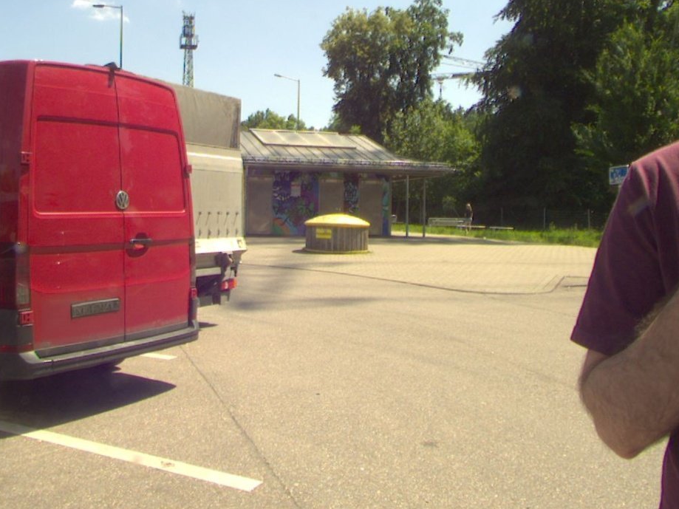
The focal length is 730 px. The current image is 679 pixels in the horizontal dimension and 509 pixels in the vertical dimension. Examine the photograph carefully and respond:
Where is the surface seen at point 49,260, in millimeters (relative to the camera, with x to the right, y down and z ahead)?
(-1987, 49, 4805)

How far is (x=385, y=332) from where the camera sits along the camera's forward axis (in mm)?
9164

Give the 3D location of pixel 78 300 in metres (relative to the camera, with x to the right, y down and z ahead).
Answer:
(-1.85, 0.32, 4.99)

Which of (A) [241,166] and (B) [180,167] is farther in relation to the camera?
(A) [241,166]

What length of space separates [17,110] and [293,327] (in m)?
5.22

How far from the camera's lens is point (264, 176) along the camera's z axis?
28893 mm

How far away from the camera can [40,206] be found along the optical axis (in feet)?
15.5

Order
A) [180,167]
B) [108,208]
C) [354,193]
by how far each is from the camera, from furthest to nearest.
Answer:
[354,193] > [180,167] > [108,208]

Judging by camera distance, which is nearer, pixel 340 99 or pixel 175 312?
pixel 175 312

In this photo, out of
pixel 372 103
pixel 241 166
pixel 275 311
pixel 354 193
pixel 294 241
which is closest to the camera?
pixel 241 166

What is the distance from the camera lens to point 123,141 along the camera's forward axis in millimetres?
5377

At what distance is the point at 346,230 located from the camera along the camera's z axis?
21.0 metres

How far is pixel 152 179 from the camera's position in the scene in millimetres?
5655

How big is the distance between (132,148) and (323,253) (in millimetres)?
15637

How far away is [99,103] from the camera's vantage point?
5.17 meters

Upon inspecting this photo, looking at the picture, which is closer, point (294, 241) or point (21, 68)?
point (21, 68)

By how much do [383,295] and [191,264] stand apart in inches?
280

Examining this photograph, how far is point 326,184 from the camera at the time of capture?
30.1 meters

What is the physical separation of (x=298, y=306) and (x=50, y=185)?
6.88m

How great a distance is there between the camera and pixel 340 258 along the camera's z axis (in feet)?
65.6

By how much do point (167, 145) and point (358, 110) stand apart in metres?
60.6

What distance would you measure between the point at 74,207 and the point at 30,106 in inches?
29.5

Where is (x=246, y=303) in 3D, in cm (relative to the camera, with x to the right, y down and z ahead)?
(-150, 76, 1163)
